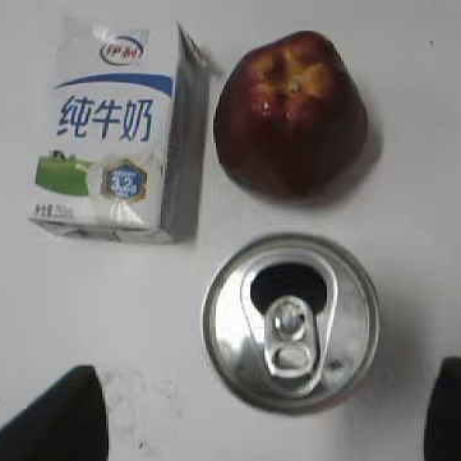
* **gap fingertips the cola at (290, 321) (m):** 0.060
